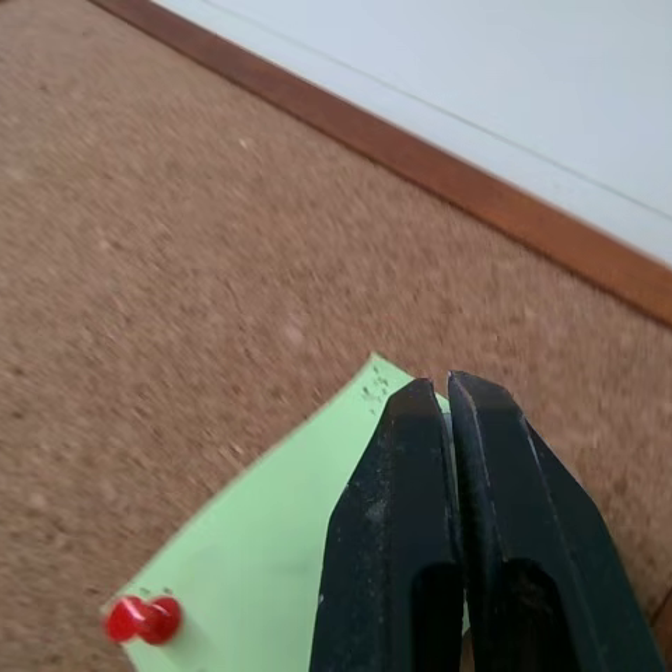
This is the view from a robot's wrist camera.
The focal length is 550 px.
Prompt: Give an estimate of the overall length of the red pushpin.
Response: About 1.3 centimeters.

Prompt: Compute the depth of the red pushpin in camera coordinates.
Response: About 9.4 centimeters.

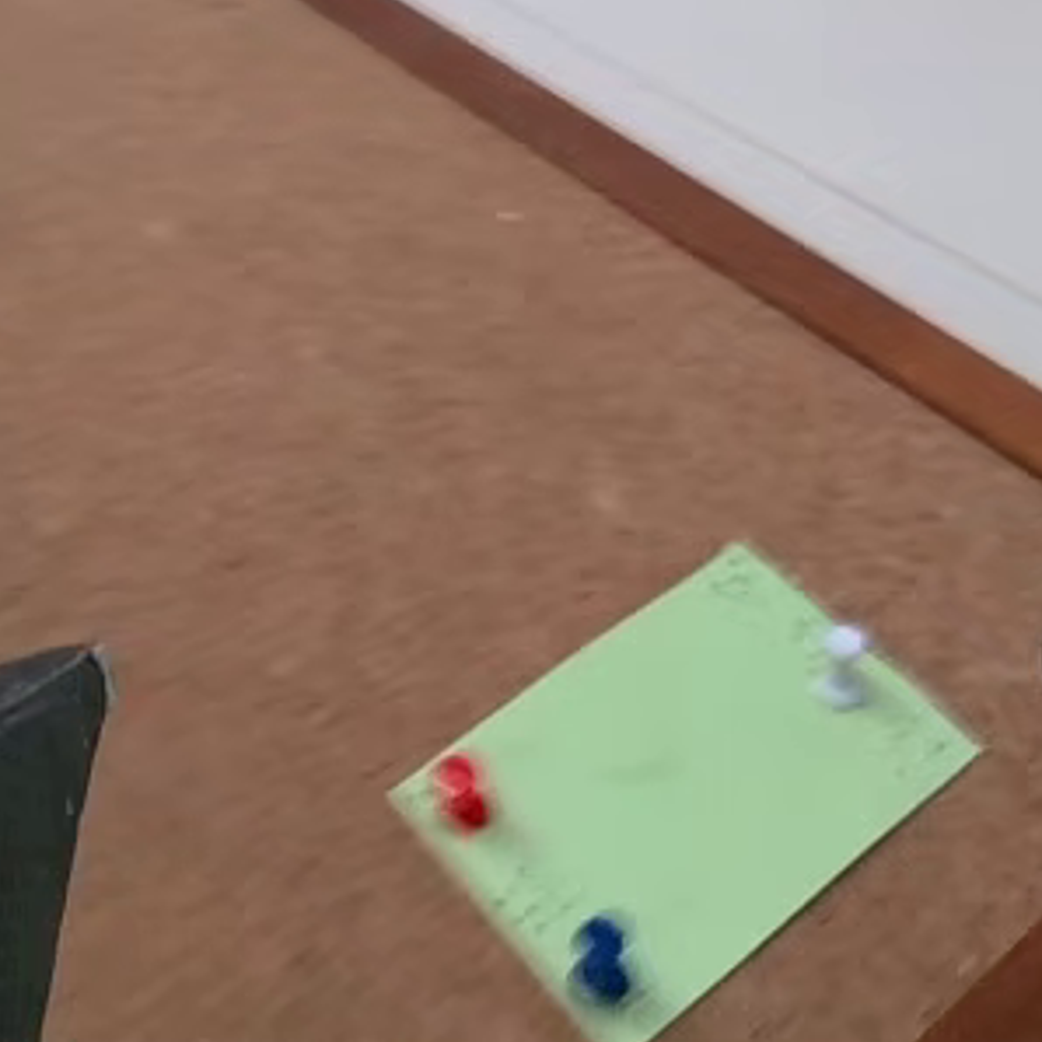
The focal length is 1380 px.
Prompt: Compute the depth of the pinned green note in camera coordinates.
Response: About 20.1 centimeters.

